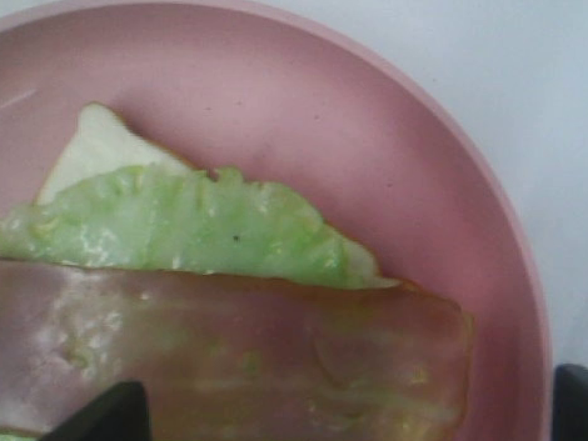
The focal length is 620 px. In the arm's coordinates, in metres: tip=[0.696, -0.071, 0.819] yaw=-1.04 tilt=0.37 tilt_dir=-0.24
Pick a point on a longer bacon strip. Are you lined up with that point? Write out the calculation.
Longer bacon strip: pixel (244, 361)
Where the gripper would land: (301, 365)
Gap right in the picture ≈ -0.014 m
Gap up in the picture ≈ 0.001 m
Picture right, in the arm's axes = (cos(yaw), sin(yaw)) = (cos(-1.04), sin(-1.04)) = (0.506, -0.862)
Picture up, in the arm's axes = (-sin(yaw), cos(yaw)) = (0.862, 0.506)
Move = gap right × picture right + gap up × picture up = -0.014 × (0.506, -0.862) + 0.001 × (0.862, 0.506) = (-0.006, 0.013) m
New position = tip + move = (0.696, -0.071) + (-0.006, 0.013) = (0.690, -0.058) m
Length of the move = √((-0.006)² + 0.013²) = 0.014 m
Lined up (within 0.02 m)? 0.014 < 0.02, so yes
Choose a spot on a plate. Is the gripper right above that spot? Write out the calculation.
Plate: pixel (249, 86)
Where the gripper would land: (301, 365)
Gap right in the picture ≈ -0.007 m
Gap up in the picture ≈ 0.074 m
Picture right, in the arm's axes = (cos(yaw), sin(yaw)) = (cos(-1.04), sin(-1.04)) = (0.506, -0.862)
Picture up, in the arm's axes = (-sin(yaw), cos(yaw)) = (0.862, 0.506)
Move = gap right × picture right + gap up × picture up = -0.007 × (0.506, -0.862) + 0.074 × (0.862, 0.506) = (0.060, 0.043) m
New position = tip + move = (0.696, -0.071) + (0.060, 0.043) = (0.756, -0.028) m
Length of the move = √(0.060² + 0.043²) = 0.074 m
Lined up (within 0.02 m)? 0.074 ≥ 0.02, so no
